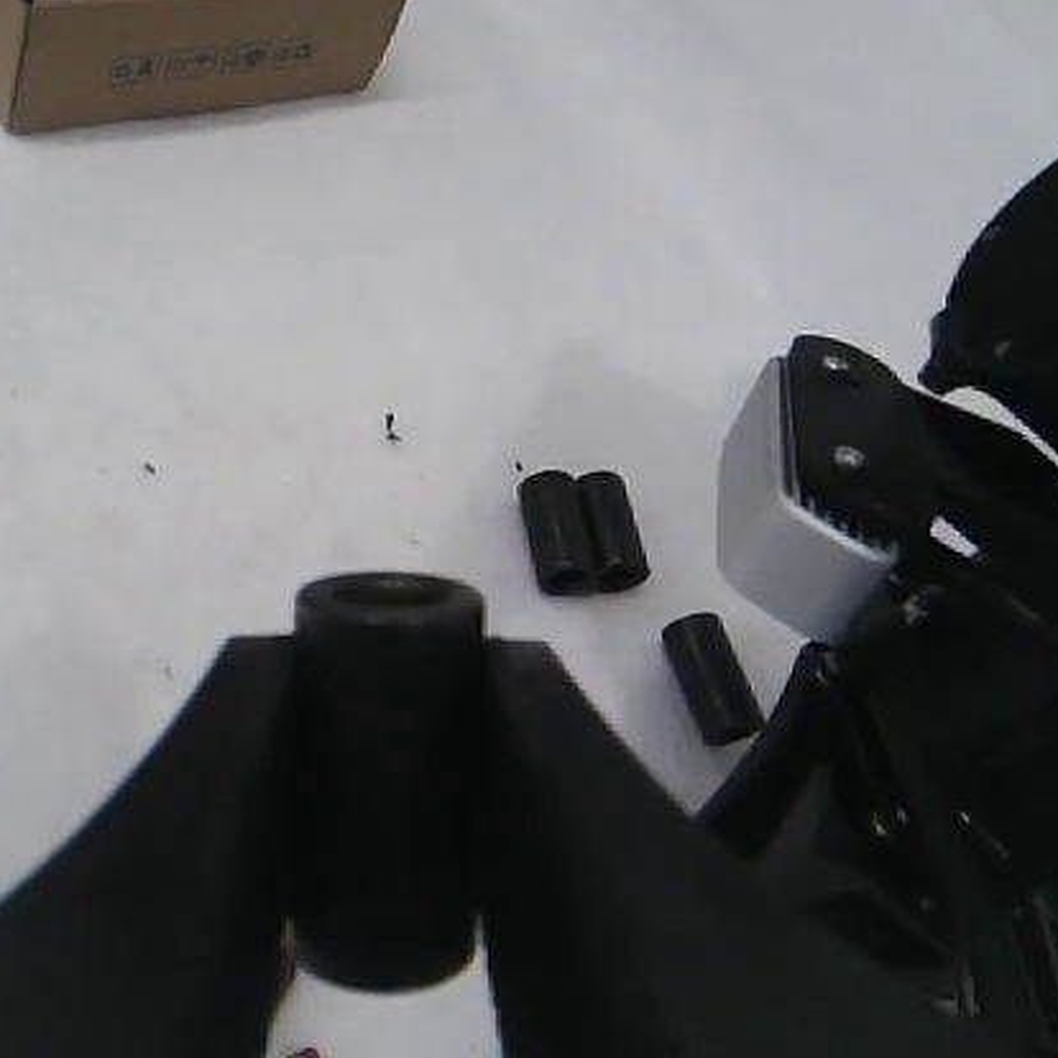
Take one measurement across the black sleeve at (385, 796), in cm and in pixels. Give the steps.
True size: about 3.5 cm
Opposite edges: (381, 993), (390, 574)
Apparent size = sqrt((390 - 381)^2 + (993 - 574)^2) = 419 px
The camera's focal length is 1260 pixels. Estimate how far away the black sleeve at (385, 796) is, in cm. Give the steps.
Distance from the camera = focal length * true size / apparent size = 1260 * 3.5 / 419 = 10.5 cm
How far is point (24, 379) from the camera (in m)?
0.341
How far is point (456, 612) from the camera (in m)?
0.109
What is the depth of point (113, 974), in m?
0.066
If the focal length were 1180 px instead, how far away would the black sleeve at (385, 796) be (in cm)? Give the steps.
Distance from the camera = focal length * true size / apparent size = 1180 * 3.5 / 419 = 9.9 cm
